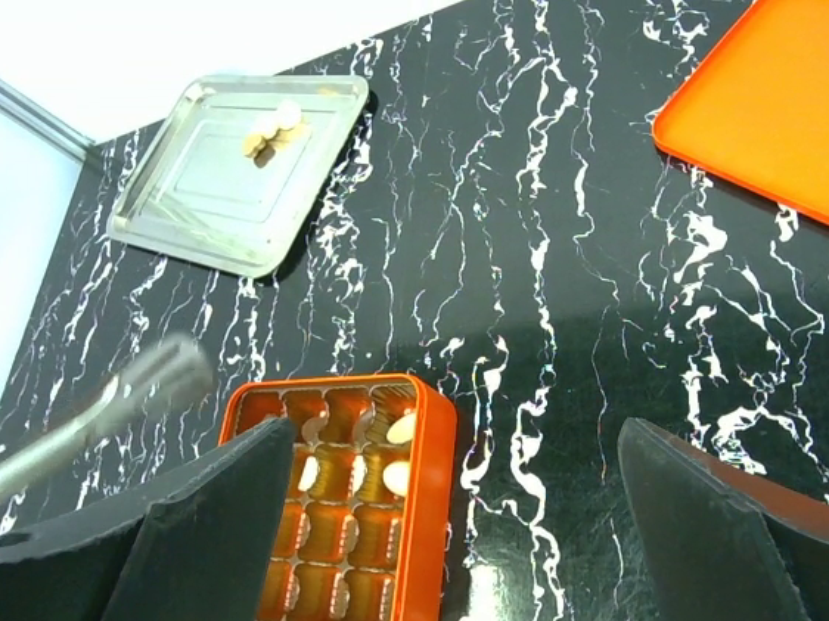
How far is the orange box seen at (357, 567) from me, looking through this camera, in cm? No need to be exact. Answer in a sentence. Answer: The orange box seen at (357, 567) has a depth from the camera of 41 centimeters.
Sideways adjustment for the orange box seen at (357, 567), in cm? No need to be exact. Answer in a sentence. Answer: I need to move sideways to line up with the orange box seen at (357, 567), and the move is 7 centimeters left.
